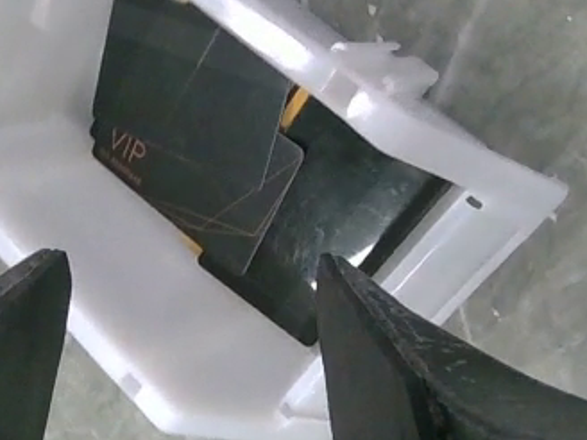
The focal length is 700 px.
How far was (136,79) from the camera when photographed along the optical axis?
0.26 m

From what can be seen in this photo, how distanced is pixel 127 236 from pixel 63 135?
2.49 inches

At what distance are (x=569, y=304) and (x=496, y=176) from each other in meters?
0.07

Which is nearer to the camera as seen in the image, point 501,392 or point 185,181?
point 501,392

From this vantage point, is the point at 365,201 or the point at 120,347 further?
the point at 365,201

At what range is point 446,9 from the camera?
0.745 feet

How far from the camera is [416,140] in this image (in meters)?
0.17

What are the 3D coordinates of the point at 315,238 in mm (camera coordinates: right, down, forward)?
(7, 6, 248)

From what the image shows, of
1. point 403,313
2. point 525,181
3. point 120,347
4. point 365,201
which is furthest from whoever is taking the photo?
point 365,201

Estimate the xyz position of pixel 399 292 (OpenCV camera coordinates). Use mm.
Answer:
(31, 21, 211)

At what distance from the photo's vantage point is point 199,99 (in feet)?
0.81

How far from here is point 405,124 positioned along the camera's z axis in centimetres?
16.8

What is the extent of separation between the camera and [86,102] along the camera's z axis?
0.29 metres

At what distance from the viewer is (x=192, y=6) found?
24.3 cm

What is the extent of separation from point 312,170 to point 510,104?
0.218 ft

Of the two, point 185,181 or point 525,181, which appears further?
point 185,181

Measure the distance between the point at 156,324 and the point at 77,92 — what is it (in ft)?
0.36

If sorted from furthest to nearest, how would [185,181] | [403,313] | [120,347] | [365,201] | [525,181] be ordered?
[185,181]
[365,201]
[120,347]
[525,181]
[403,313]

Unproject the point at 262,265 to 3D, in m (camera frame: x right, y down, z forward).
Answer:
(-0.012, 0.016, 0.258)

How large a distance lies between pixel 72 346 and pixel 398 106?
0.736ft

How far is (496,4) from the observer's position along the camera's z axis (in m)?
0.22

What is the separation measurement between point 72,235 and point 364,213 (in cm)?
9.8

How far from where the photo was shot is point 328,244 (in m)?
0.25
